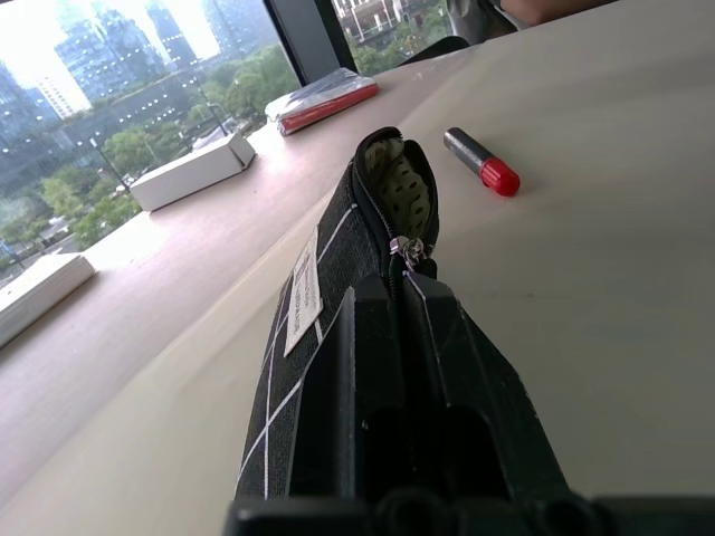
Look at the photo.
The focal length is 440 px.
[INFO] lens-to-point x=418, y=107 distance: 46.1 cm.
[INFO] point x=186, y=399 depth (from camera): 22.2 cm.
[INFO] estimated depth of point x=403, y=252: 11.3 cm.
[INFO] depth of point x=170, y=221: 49.6 cm.
